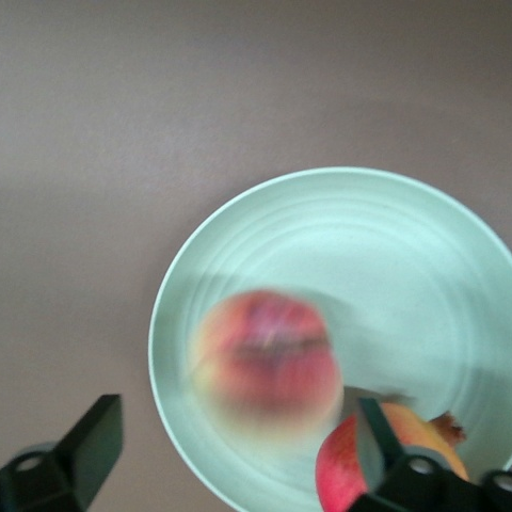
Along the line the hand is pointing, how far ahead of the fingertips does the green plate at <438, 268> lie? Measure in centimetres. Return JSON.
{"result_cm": 8.9}
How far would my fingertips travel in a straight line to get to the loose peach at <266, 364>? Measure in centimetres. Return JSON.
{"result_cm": 7.6}
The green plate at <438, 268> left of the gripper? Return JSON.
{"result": false}
